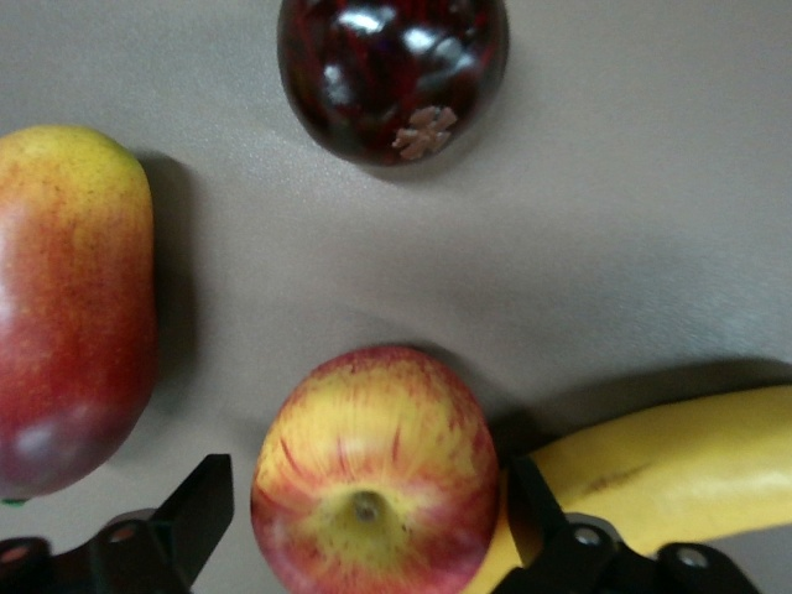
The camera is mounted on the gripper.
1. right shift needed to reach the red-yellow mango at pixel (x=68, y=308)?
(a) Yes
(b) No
(b) No
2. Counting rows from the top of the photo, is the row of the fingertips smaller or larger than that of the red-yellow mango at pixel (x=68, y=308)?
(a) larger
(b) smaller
(a) larger
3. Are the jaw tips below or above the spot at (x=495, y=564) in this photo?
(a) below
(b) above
(b) above
